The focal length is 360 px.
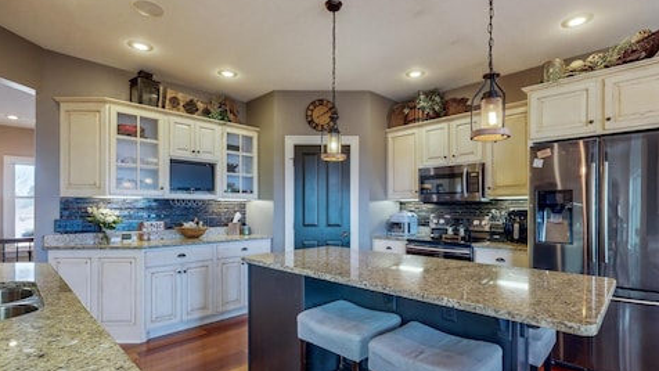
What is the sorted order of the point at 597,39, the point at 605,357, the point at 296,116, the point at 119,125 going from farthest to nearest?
the point at 296,116
the point at 119,125
the point at 597,39
the point at 605,357

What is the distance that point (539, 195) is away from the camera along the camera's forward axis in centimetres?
283

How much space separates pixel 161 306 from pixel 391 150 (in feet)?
10.0

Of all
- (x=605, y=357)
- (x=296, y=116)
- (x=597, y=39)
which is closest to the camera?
(x=605, y=357)

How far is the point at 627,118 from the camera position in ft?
8.29

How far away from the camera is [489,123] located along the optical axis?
1800mm

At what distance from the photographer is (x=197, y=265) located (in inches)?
143

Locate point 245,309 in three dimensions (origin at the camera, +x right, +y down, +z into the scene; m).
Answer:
(-0.95, 1.42, 4.03)

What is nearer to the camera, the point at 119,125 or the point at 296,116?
the point at 119,125

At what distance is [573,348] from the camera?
2.56 m

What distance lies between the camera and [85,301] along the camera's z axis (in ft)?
10.3

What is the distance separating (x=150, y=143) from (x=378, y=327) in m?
3.17

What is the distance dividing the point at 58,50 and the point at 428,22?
10.8 feet

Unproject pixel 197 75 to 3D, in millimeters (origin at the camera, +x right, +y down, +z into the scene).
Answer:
(-1410, -1165, 3951)

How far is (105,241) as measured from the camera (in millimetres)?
3537

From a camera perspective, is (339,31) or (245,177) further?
(245,177)

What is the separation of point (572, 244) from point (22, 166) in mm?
8191

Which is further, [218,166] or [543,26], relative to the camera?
[218,166]

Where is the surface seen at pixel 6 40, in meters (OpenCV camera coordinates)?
(-2.63, -1.17, 3.06)

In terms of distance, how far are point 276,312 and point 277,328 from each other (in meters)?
0.10

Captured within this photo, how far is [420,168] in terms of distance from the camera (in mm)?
4167

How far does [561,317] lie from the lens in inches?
43.1

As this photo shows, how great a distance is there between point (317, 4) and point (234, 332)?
296 centimetres
